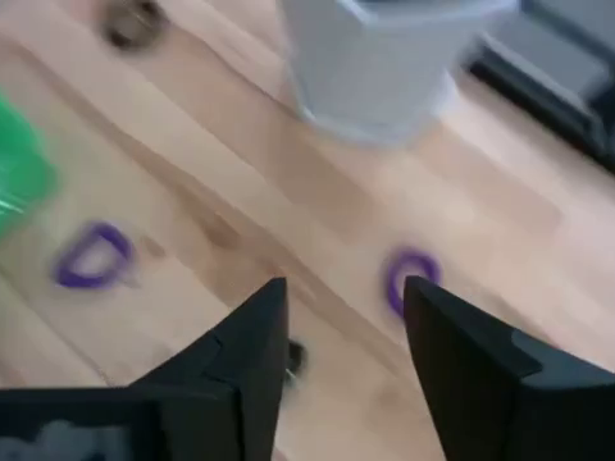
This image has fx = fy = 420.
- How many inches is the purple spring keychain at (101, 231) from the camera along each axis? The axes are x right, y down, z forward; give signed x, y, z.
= -5.9, 0.1, 11.6
